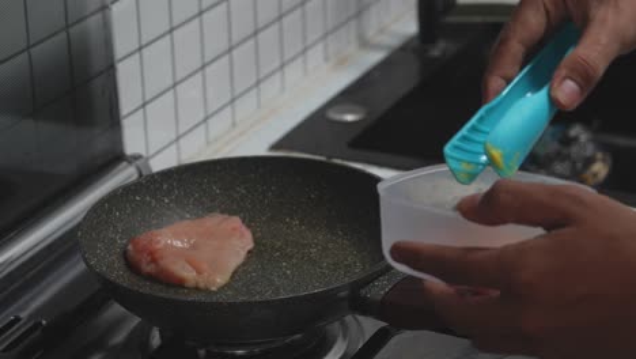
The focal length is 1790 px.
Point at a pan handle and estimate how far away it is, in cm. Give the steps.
Location: (398, 303)
Endpoints: (359, 290), (461, 336)
Size in pixels = sqrt((461 - 359)^2 + (336 - 290)^2) = 112 px
Actual size: about 7.9 cm
Distance = focal length * actual size / size in pixels = 1790 * 7.9 / 112 = 126.3 cm
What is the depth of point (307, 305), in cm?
121.7
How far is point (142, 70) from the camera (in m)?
1.504
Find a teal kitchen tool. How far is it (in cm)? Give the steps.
Location: (510, 117)
Endpoints: (460, 181), (578, 30)
Size in pixels = sqrt((578 - 460)^2 + (181 - 30)^2) = 192 px
Actual size: about 12.9 cm
Distance = focal length * actual size / size in pixels = 1790 * 12.9 / 192 = 120.3 cm
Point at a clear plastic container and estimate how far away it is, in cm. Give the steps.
Location: (438, 214)
Endpoints: (381, 212), (571, 182)
Size in pixels = sqrt((571 - 381)^2 + (212 - 182)^2) = 192 px
Actual size: about 12.7 cm
Distance = focal length * actual size / size in pixels = 1790 * 12.7 / 192 = 118.4 cm
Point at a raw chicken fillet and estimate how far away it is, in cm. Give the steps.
Location: (193, 252)
Endpoints: (128, 260), (253, 244)
Size in pixels = sqrt((253 - 128)^2 + (260 - 244)^2) = 126 px
Actual size: about 9.3 cm
Distance = focal length * actual size / size in pixels = 1790 * 9.3 / 126 = 132.1 cm
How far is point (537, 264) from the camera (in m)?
1.078
